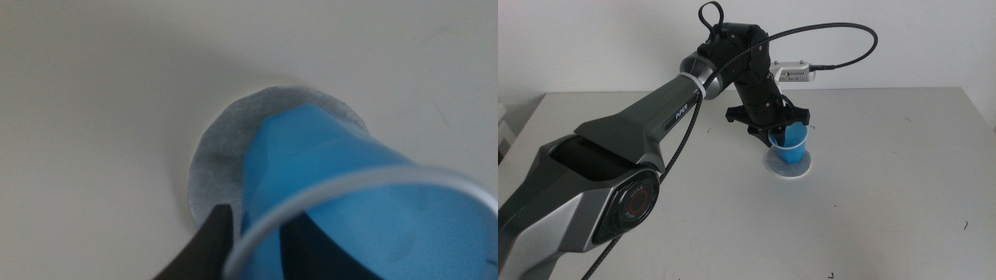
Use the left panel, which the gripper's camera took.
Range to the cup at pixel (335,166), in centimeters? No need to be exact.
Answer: 16 cm.
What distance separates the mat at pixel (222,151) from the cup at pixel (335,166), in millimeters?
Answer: 53 mm.
